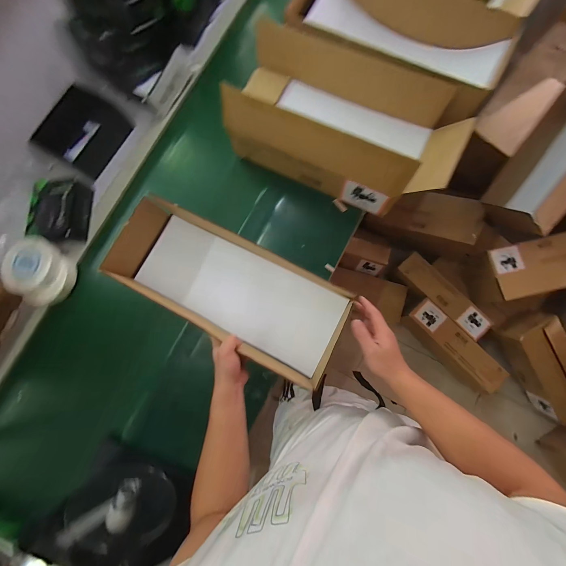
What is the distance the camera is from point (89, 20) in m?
0.663

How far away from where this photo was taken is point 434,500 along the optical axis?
0.209 metres

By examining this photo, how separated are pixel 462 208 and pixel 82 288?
4.947 feet

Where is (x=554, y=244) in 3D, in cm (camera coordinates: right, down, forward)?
(118.6, -16.9, 109.4)

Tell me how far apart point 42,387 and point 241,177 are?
1022mm

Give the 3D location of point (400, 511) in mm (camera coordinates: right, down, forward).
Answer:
(97, 189, 207)

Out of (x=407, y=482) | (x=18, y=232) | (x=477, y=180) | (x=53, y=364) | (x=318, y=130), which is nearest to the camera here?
(x=407, y=482)

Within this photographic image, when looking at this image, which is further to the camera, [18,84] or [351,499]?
[18,84]

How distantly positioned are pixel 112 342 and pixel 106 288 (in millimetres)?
283

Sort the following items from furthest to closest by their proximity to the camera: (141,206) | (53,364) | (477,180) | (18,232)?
(477,180) > (53,364) > (18,232) > (141,206)

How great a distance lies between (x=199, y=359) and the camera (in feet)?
2.389

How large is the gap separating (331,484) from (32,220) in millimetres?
1048

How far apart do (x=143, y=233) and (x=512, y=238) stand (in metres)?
1.599

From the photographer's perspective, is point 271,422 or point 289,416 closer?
point 289,416

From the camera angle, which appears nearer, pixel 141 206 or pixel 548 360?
pixel 141 206

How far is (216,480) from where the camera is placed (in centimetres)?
40.8

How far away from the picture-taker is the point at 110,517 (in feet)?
1.717

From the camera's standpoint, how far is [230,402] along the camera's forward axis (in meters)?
0.443

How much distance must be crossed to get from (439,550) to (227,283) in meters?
0.595

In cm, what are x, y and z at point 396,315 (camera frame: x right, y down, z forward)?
(59.5, 16.9, 131.3)

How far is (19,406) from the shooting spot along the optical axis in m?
0.854

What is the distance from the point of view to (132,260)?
59.3 cm

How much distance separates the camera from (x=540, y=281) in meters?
1.112
